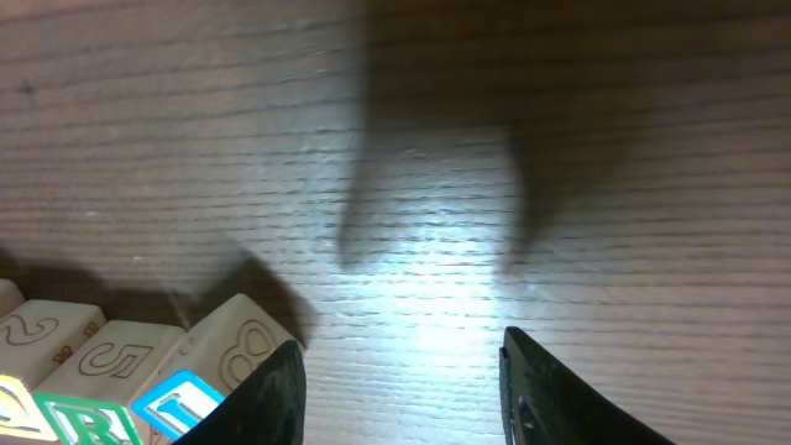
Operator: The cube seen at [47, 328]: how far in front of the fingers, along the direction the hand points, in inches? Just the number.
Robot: 1.1
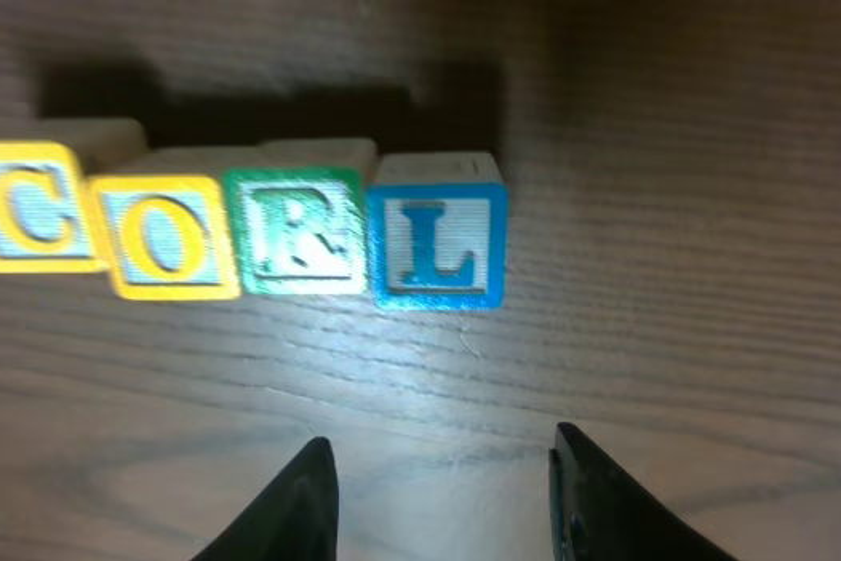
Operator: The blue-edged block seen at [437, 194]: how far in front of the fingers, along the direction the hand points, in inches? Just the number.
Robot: 1.4
